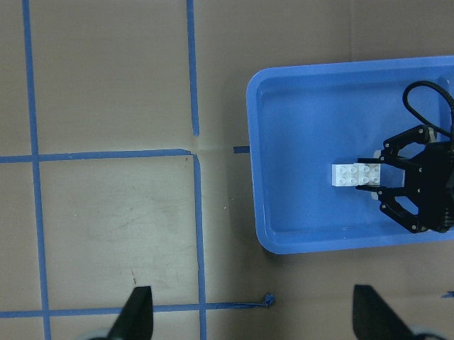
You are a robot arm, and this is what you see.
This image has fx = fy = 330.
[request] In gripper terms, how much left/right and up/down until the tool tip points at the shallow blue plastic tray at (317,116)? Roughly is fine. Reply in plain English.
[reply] 118mm right and 102mm up, then it's aligned.
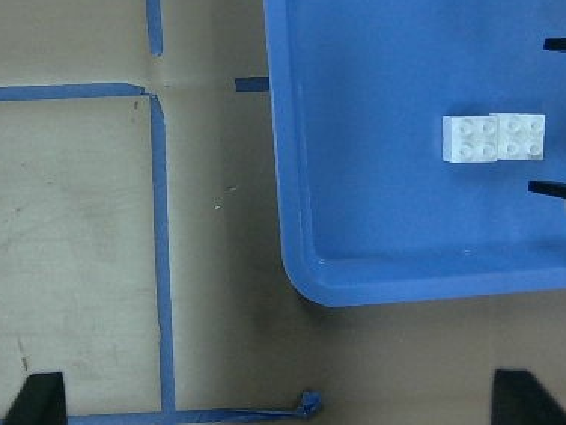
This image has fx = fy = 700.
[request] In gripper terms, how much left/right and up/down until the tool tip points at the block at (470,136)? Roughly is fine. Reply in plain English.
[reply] 153mm right and 15mm up, then it's aligned.
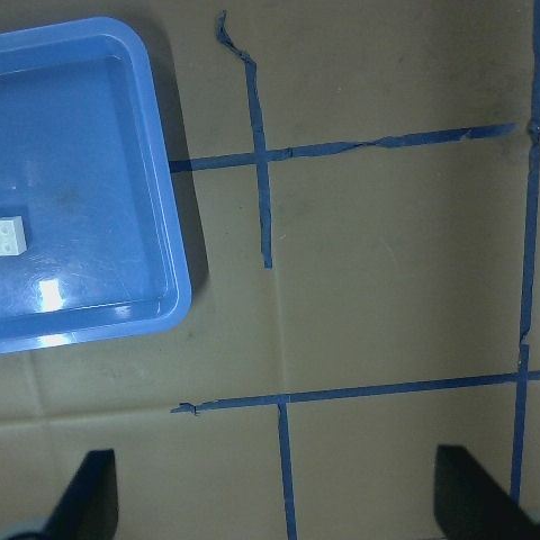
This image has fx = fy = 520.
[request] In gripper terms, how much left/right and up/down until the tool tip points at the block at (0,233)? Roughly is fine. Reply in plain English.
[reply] 219mm left and 56mm up, then it's aligned.
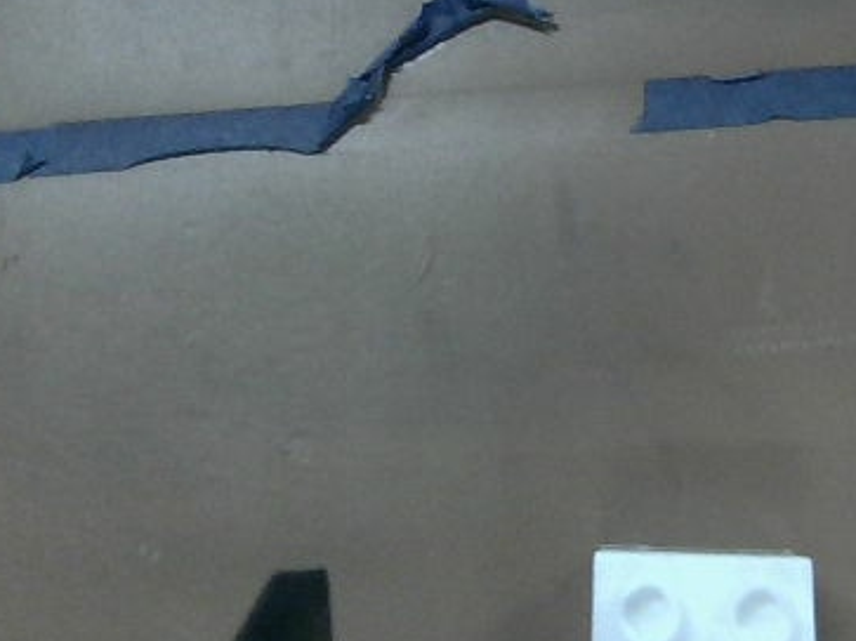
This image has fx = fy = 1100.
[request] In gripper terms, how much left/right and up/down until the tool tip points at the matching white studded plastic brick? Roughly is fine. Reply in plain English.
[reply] 6mm right and 4mm down, then it's aligned.
